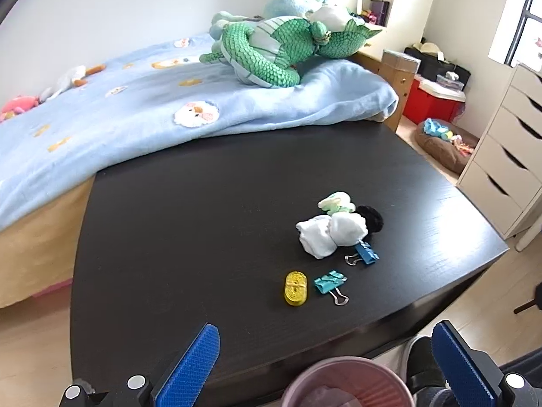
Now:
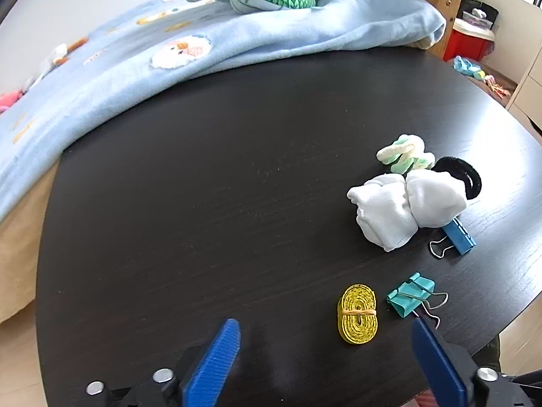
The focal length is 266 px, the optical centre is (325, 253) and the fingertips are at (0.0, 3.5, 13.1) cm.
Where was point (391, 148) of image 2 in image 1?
[325, 200]
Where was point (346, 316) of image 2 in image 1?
[287, 286]
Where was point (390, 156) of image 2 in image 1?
[325, 205]
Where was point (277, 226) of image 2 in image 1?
[254, 241]
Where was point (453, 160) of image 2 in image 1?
[364, 207]
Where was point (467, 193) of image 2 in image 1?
[370, 226]
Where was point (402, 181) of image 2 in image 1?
[329, 218]
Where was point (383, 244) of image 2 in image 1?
[314, 253]
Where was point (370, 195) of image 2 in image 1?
[307, 226]
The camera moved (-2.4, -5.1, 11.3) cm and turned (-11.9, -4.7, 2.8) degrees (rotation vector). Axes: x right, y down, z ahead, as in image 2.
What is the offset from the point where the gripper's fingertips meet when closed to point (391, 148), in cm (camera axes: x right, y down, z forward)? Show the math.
Match in image 1: (325, 200)
Lens distortion: too large to triangulate
Estimated depth: about 16.7 cm
Right of the camera: about 4.5 cm
Down from the camera: about -7.1 cm
From the fingertips = (right, down, depth) - fingertips = (4.5, -7.1, 16.7) - (0.0, 3.5, 13.1) = (4.5, -10.6, 3.6) cm
Between the fingers? no
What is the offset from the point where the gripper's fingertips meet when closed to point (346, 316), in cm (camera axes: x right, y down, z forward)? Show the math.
Match in image 1: (287, 286)
Lens distortion: small
Corrected for the turn = (287, 286) rotated by (11.9, 4.7, -2.8) degrees = (310, 232)
Disparity in y = 232 - 316 = -84 px
Pixels from centre = 232 - 253 = -21 px
Depth = (focal length * move down - pixels from centre * move ahead) / disparity = (266 * (-5.1) - (-21) * 11.3) / (-84) = (-1356.6 - (-237.3)) / (-84) = -1119.3 / (-84) = 13.3 cm
Right of the camera = (x - centre x) * depth / focal length = (346 - 325) * 13.3 / 266 = 1.1 cm
Down from the camera = (y - centre y) * depth / focal length = (316 - 253) * 13.3 / 266 = 3.2 cm
From the fingertips = (right, down, depth) - fingertips = (1.1, 3.2, 13.3) - (0.0, 3.5, 13.1) = (1.1, -0.3, 0.2) cm
Between the fingers? yes
